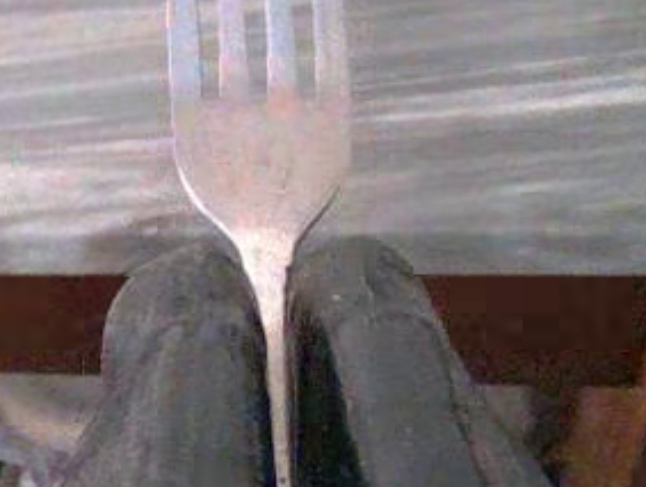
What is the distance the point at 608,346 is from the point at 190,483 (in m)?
0.25

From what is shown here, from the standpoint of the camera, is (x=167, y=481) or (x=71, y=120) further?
(x=71, y=120)

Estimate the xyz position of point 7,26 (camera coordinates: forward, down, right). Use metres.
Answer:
(0.371, -0.091, -0.131)

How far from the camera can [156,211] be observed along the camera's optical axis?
0.26 m

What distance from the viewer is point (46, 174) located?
0.28m

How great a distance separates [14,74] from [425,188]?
0.17 m

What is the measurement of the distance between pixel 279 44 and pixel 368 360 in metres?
0.06

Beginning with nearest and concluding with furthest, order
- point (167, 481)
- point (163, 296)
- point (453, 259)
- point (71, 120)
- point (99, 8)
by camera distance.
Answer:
point (167, 481), point (163, 296), point (453, 259), point (71, 120), point (99, 8)

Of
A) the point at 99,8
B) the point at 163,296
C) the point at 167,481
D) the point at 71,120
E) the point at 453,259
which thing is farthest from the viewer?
the point at 99,8

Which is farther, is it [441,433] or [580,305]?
[580,305]

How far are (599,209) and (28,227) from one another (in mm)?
156

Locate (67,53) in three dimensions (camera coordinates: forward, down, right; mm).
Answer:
(348, -74, -99)

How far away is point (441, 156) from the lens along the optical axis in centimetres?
27.8

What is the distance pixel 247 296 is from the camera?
3.39 inches

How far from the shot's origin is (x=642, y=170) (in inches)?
10.61

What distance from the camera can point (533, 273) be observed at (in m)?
0.26

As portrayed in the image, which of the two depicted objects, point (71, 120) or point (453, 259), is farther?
point (71, 120)

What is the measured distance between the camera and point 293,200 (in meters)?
0.11

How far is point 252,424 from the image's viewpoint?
6.7 centimetres

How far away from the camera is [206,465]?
0.203 ft

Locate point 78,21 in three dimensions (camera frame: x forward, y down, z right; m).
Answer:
(0.372, -0.092, -0.101)

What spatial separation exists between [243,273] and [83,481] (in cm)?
3.5
